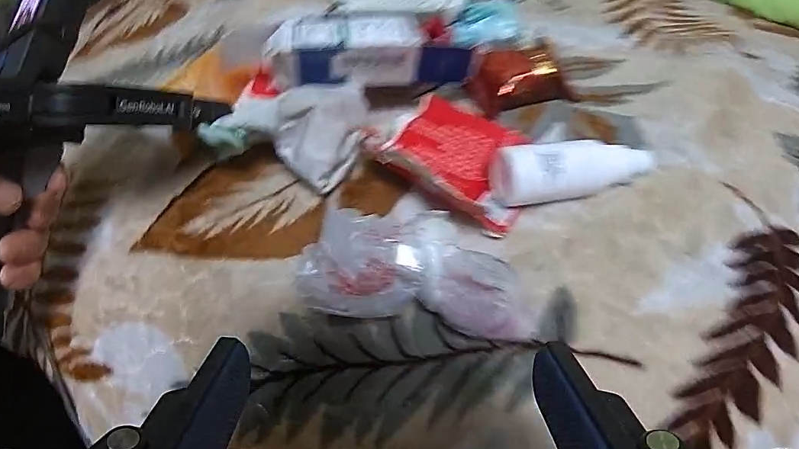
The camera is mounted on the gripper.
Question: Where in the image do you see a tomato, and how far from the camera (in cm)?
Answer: There isn't a tomato in this view.

Question: Check whether the camera can see a red packet. True or false?
Answer: true

